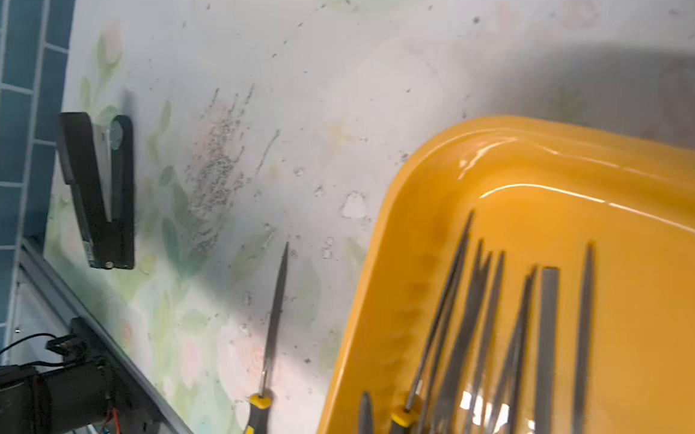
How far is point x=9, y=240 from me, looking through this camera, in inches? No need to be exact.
approx. 24 in
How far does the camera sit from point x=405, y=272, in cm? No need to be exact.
approx. 21 cm
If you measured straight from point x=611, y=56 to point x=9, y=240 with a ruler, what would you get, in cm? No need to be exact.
approx. 76 cm
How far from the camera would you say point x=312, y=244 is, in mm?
approx. 296 mm
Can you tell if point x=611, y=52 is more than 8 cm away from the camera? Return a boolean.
true
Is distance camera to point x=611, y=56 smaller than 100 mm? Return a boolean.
false
